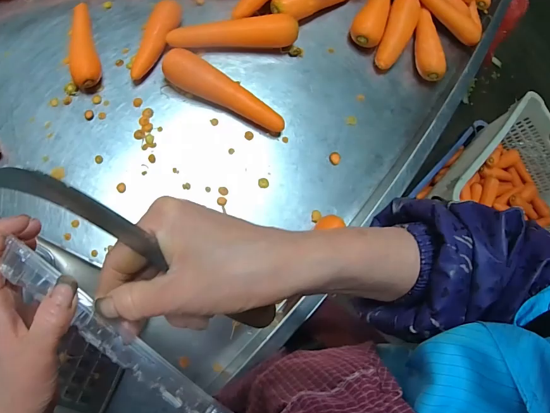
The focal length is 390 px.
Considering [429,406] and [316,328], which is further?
[316,328]

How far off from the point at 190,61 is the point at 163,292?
0.36m

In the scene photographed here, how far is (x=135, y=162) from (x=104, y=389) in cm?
28.2

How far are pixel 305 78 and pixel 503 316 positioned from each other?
0.42 m

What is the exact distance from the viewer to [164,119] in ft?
1.60

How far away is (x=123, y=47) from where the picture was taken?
1.604ft

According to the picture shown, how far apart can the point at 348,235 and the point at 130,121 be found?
367mm

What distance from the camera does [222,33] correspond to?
49.1cm

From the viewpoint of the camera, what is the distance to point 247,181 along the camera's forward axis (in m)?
0.50

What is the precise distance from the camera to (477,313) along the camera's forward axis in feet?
0.73

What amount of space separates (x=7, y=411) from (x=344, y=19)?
2.179 feet

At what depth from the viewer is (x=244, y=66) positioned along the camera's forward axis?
1.729 feet

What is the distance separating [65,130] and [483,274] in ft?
1.61

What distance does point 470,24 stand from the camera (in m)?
0.59

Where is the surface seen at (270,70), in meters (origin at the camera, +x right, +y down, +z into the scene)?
(-0.001, -0.194, 0.538)

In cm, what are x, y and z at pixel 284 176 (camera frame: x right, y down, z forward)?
(1.3, -3.9, 51.0)

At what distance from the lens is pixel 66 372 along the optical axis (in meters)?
0.35

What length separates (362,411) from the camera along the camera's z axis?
0.626ft

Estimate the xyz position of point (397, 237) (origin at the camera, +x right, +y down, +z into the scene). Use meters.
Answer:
(0.073, 0.017, 0.222)
